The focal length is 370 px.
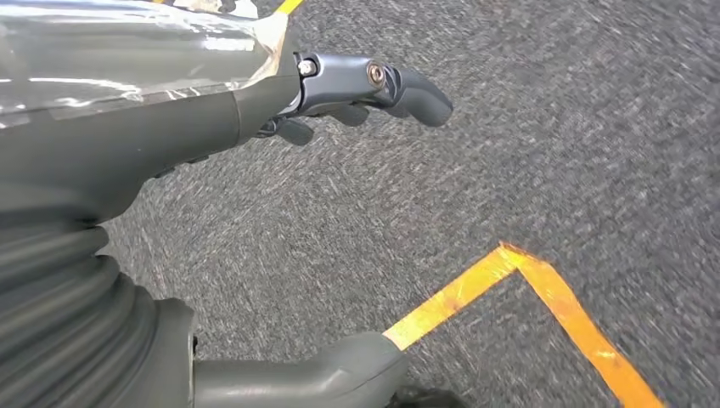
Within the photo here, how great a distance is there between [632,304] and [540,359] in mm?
157

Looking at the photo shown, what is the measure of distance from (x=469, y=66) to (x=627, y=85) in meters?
0.256

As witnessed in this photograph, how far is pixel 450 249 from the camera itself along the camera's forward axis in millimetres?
641

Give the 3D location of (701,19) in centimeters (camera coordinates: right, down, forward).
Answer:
(52.5, -28.9, 56.1)

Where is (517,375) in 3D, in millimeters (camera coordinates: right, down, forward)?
(246, 265, 573)

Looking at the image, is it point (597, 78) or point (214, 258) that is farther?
point (214, 258)

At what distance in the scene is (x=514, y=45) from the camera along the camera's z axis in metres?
0.657

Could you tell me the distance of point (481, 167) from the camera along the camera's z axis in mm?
643

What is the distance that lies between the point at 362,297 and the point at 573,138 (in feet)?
1.499

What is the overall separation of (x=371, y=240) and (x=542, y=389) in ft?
1.198

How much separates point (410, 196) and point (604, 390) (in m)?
0.420

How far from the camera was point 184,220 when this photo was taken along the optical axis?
0.871m

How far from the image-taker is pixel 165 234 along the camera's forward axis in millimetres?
885

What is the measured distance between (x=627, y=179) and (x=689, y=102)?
0.145 m

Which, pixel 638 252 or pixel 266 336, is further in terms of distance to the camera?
pixel 266 336

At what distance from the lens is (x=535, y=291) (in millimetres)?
583

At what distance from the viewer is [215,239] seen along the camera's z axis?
0.829m

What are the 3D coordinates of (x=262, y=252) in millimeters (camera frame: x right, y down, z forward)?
(-210, 97, 778)

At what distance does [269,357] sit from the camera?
0.742 metres

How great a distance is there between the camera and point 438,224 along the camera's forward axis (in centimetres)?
65.5

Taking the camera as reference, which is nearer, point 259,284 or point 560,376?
point 560,376
